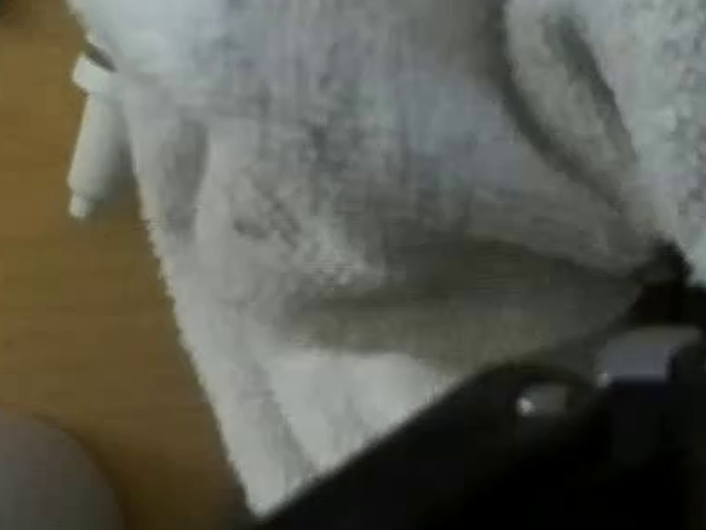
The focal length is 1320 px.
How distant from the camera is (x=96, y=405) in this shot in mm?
316

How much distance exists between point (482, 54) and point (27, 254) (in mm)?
188

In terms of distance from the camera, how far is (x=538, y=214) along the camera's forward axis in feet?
0.472

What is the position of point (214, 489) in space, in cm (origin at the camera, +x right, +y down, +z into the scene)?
(-3.1, 5.2, 32.0)

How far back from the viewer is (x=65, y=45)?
296 mm

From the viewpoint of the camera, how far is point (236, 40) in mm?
138

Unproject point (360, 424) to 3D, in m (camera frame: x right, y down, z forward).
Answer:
(0.001, 0.019, 0.163)

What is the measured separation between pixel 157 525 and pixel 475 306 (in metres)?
0.185

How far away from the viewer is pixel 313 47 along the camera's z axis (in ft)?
0.451

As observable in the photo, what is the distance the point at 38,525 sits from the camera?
0.912ft

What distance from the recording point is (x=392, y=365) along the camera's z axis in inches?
6.31

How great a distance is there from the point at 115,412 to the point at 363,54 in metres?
0.194

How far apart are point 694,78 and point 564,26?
1.5cm

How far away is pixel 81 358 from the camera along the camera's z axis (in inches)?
12.33

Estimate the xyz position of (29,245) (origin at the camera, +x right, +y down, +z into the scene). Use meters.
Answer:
(-0.071, -0.005, 0.307)

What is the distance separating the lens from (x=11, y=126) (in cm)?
30.0

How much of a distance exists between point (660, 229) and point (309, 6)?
4.4cm
